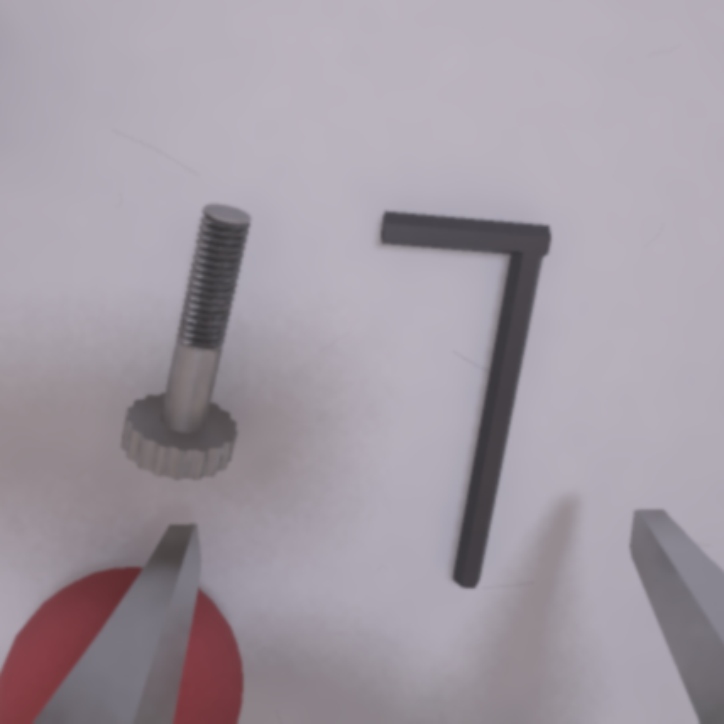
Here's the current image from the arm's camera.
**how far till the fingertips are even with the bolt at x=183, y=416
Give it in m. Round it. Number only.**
0.01

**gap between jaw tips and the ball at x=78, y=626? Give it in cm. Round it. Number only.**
6

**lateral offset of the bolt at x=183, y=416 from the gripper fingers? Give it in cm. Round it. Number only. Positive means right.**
-4

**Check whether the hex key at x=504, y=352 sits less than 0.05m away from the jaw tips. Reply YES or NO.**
YES

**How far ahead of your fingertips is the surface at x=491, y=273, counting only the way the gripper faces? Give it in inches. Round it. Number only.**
1

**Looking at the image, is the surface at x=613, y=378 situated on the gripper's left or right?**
right

